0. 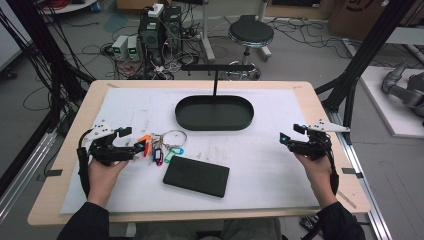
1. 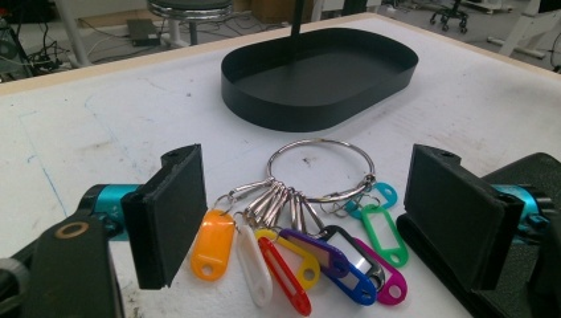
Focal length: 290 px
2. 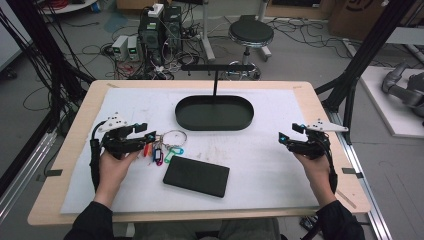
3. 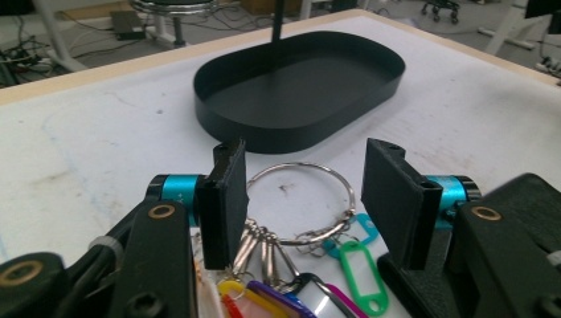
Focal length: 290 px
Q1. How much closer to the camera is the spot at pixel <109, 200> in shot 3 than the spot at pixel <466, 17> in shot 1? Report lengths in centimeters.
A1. 284.0 cm.

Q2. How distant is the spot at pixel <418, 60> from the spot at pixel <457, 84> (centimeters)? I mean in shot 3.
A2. About 8.1 cm.

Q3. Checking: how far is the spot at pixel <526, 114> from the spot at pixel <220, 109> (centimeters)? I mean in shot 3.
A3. About 39.5 cm.

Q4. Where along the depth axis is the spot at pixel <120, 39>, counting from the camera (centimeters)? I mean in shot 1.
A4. About 198.6 cm.

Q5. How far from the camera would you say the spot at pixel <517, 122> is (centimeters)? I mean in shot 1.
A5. About 34.6 cm.

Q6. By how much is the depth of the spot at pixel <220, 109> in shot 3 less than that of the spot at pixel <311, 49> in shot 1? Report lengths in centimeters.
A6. 13.0 cm.

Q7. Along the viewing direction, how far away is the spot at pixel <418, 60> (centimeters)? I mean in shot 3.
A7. About 47.2 cm.

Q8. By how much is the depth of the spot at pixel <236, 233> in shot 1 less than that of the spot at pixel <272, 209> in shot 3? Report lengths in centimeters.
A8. 2.9 cm.

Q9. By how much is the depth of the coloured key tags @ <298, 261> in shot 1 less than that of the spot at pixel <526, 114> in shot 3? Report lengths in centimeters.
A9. 20.5 cm.

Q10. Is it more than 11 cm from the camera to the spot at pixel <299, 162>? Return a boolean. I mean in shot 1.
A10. True

